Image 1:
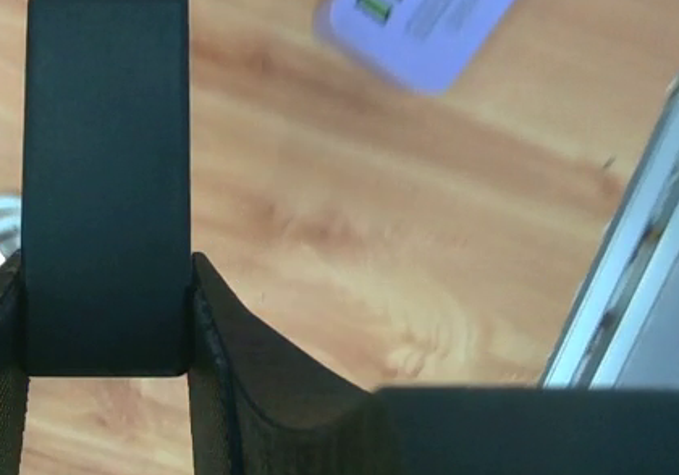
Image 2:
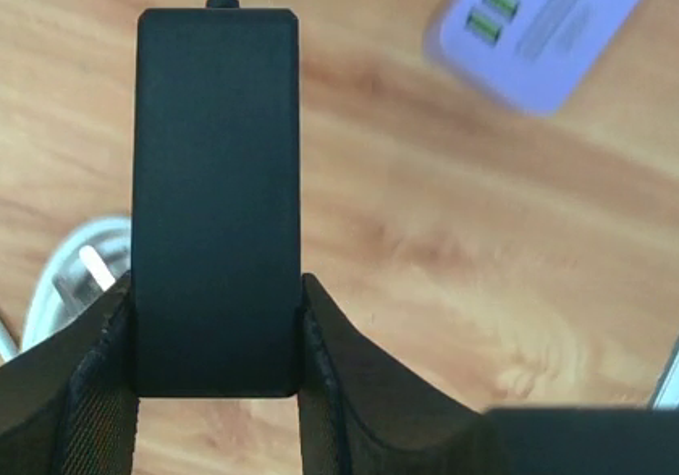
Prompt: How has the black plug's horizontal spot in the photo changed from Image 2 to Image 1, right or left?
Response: left

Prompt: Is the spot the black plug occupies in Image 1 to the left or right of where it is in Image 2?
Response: left

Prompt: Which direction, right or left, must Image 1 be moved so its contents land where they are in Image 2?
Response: right

